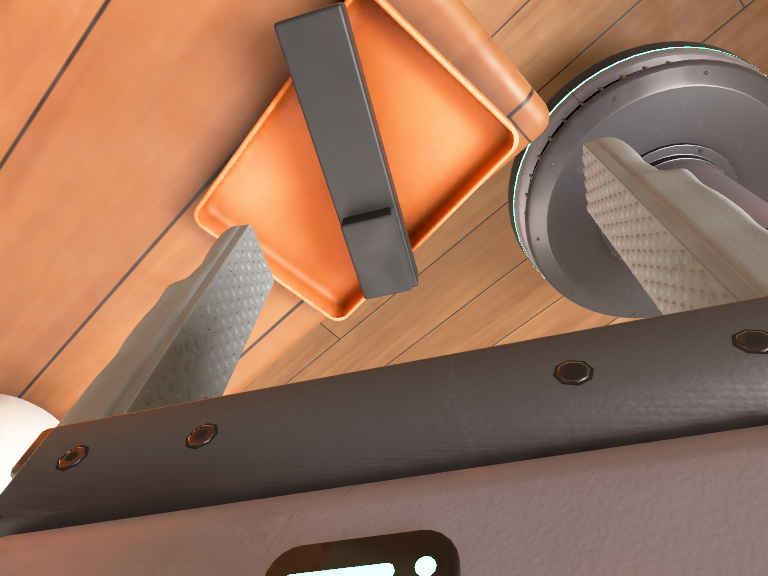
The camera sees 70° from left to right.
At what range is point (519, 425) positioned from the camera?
0.204 feet

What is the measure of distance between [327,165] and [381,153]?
30 millimetres

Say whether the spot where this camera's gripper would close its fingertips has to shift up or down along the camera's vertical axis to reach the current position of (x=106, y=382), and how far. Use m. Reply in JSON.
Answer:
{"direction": "down", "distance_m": 0.044}

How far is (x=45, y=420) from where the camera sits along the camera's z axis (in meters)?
0.451

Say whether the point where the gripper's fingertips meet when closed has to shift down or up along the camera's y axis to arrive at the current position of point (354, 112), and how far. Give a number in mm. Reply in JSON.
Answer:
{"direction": "up", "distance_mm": 67}

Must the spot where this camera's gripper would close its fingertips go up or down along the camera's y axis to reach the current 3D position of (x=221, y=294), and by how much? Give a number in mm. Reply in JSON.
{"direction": "down", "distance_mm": 26}

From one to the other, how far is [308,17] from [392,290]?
15.0cm

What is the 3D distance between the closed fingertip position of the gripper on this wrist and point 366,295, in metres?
0.144

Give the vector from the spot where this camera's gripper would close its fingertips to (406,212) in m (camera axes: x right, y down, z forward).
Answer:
(0.004, -0.025, 0.165)

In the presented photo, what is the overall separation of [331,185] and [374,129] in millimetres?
39

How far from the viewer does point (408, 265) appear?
32.4 cm

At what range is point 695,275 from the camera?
102 mm

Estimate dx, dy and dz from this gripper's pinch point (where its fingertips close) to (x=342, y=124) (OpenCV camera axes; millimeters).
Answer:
(-33, -62, 102)

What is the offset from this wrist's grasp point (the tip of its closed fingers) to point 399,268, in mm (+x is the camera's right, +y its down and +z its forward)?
(-2, 12, 130)

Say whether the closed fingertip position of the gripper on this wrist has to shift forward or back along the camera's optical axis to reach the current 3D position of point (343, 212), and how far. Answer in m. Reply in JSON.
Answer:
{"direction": "forward", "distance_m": 0.127}

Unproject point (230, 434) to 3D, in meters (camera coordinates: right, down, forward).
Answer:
(-0.021, 0.020, 0.074)

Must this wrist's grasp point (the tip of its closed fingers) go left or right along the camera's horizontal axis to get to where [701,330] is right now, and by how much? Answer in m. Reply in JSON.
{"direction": "right", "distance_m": 0.029}

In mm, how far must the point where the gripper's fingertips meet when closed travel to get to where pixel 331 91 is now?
126

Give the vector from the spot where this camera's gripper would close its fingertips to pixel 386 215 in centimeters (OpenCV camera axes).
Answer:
(-0.9, -1.6, 11.5)

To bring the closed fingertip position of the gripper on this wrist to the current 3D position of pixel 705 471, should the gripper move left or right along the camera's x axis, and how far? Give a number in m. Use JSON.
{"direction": "right", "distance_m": 0.019}
